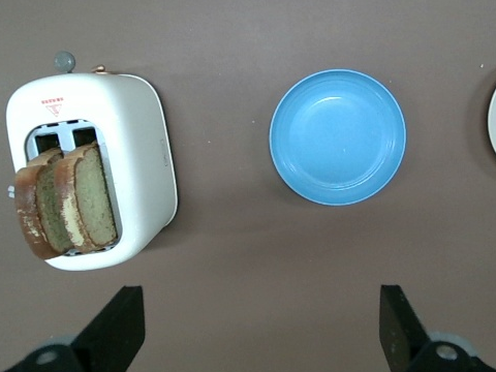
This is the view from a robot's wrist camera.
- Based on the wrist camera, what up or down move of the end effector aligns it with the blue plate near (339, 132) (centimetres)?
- 3.9 cm up
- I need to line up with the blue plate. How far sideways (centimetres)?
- 8.5 cm right
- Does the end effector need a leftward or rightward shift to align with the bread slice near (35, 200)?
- left
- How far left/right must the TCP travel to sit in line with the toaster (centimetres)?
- 23.2 cm left
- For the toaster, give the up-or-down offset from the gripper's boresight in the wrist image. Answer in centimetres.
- 7.2 cm up
